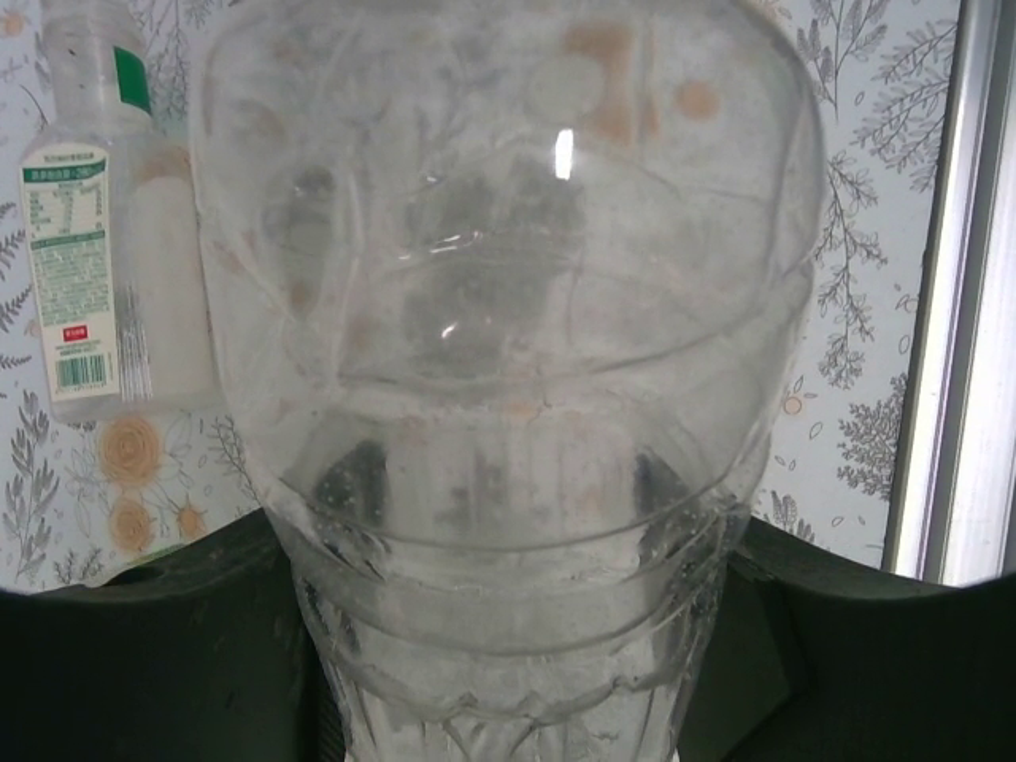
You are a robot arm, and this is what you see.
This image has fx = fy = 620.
(1) Give me a length estimate for the white-and-green label. Report lengths in inches. No need to be exact. Leave out the unit.
Solution: 5
